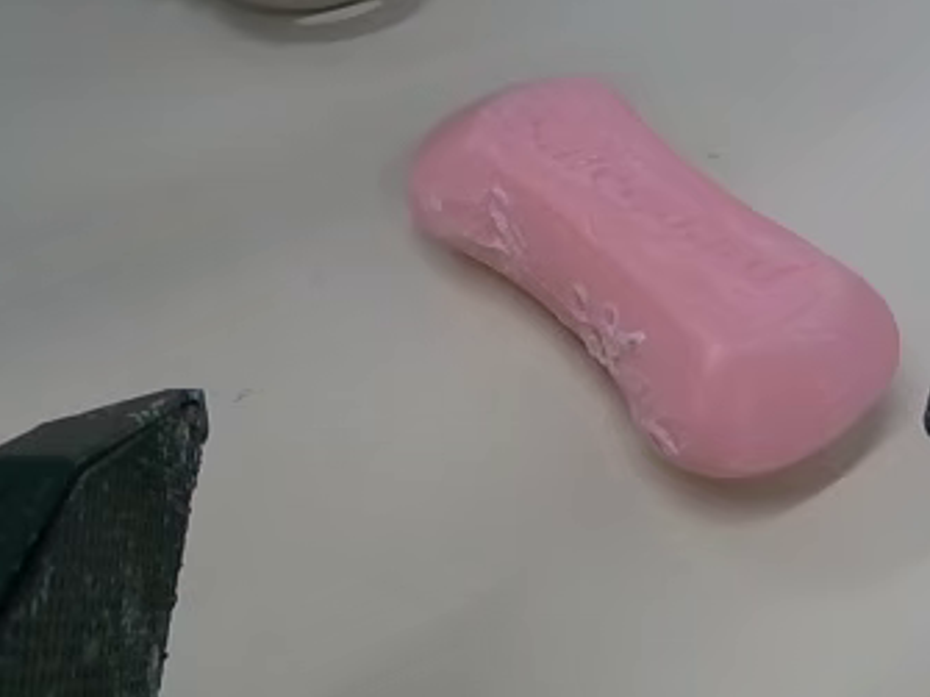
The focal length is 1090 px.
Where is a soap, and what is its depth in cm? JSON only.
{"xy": [662, 279], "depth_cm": 16.3}
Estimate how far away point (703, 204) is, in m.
0.175
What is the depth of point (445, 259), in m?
0.201
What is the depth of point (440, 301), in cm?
19.4
